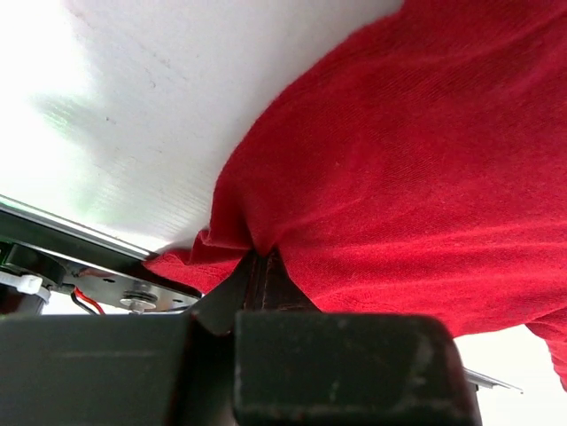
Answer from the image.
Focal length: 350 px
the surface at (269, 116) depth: 8.3 centimetres.
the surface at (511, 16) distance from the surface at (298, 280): 11.3 centimetres.
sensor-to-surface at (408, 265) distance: 13.8 centimetres.
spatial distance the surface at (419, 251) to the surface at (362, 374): 10.8 centimetres.
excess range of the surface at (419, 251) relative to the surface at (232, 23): 6.8 centimetres.
